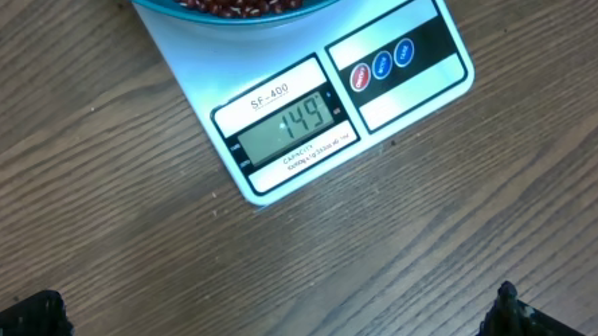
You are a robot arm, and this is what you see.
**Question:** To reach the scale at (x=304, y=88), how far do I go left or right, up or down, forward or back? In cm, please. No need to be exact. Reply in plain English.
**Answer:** Should be 1 cm to the right, 0 cm up and 16 cm forward.

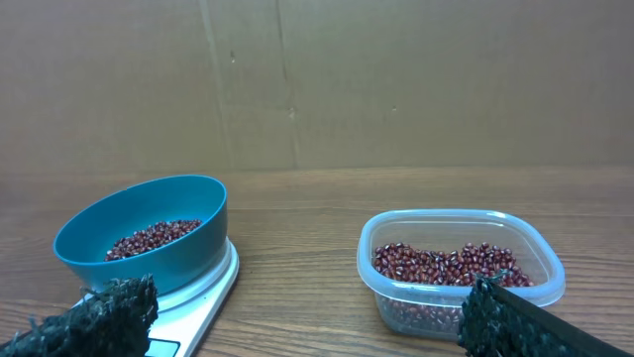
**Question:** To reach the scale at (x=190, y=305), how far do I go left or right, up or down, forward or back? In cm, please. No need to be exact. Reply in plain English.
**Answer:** Should be 12 cm to the left, 17 cm down and 16 cm forward.

